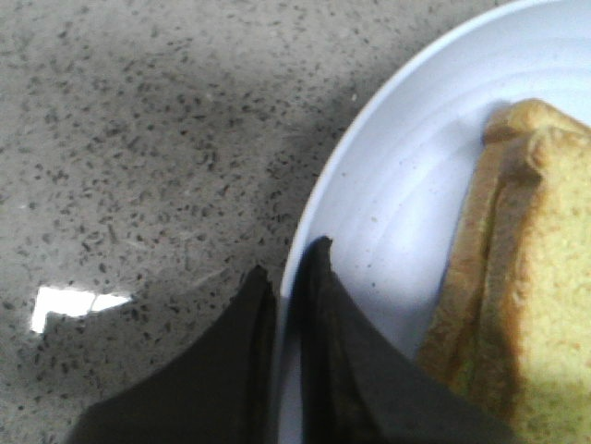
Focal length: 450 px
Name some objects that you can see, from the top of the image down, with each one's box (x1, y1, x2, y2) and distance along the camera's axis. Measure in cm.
1. white plate: [279, 0, 591, 444]; 15.3 cm
2. toasted bread slice: [416, 99, 591, 395]; 14.6 cm
3. toasted bread slice: [470, 127, 591, 444]; 12.7 cm

